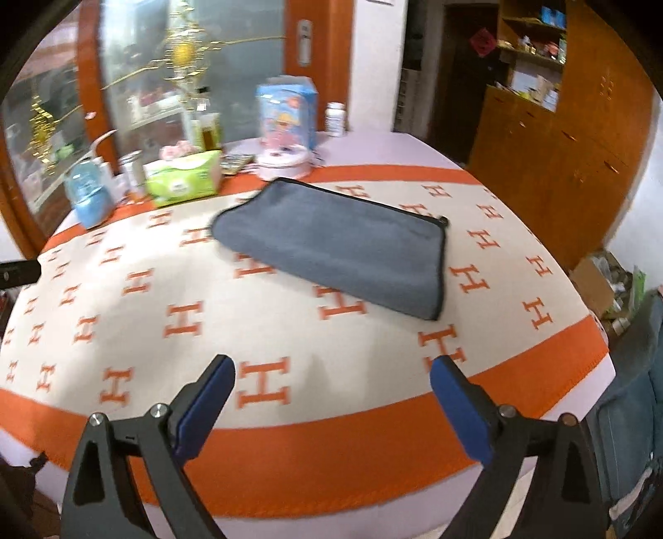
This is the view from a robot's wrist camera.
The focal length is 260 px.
(1) Would you say the small white pill bottle at (335, 118) or the surface at (459, 270) is farther from the camera?
(1) the small white pill bottle at (335, 118)
(2) the surface at (459, 270)
Solution: 1
(2) Which one is deeper in the image, the surface at (120, 252) or the surface at (194, 114)?
(1) the surface at (120, 252)
(2) the surface at (194, 114)
Solution: 2
(3) how far is it the surface at (194, 114) to the small white pill bottle at (335, 118)
(1) 385 mm
(2) 240 mm
Solution: 1
(4) Let me know the depth of the surface at (286, 248).
(1) 287 mm
(2) 135 mm
Solution: 1
(5) Is it the case that the surface at (412, 464) is closer to the camera than the surface at (434, 253)?
(1) No
(2) Yes
Solution: 2
